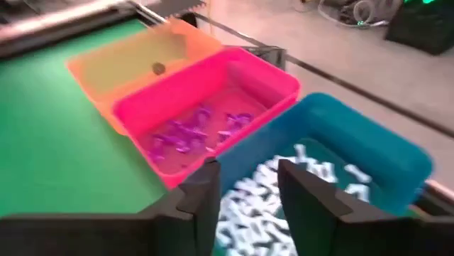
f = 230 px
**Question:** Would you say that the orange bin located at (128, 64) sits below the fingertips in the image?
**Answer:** no

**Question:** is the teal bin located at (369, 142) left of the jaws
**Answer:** no

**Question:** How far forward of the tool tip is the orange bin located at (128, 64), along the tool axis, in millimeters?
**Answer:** 276mm

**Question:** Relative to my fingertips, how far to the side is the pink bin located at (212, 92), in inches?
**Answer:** left 1.3in

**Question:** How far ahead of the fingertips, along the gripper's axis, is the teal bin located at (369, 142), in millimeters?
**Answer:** 114mm

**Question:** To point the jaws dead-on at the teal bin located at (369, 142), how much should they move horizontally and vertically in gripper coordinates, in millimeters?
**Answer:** right 130mm, down 38mm

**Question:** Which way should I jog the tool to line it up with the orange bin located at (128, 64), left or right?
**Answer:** left

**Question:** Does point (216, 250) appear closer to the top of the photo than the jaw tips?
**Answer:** no

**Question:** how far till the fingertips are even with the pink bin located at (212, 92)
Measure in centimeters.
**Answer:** 23.6cm

